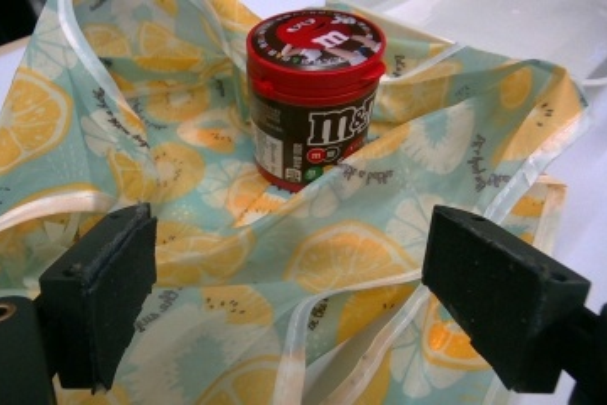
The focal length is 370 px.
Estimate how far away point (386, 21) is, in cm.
25.4
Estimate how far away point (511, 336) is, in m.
0.070
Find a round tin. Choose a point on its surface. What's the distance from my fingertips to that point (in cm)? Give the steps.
Where the fingertips would meet: pixel (291, 223), depth ≈ 11.2 cm
Round tin: pixel (316, 48), depth ≈ 15.7 cm
Ahead = object depth - fingertip depth = 15.7 - 11.2 = 4.5 cm
Right of the fingertips ≈ 1.5 cm
Down from the fingertips ≈ -7.3 cm
Straight-line distance = √(ahead² + right² + down²) = √(4.5² + 1.5² + (-7.3)²) = 8.7 cm
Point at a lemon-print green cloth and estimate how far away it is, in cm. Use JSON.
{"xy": [290, 316], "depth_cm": 12.1}
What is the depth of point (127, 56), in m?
0.233
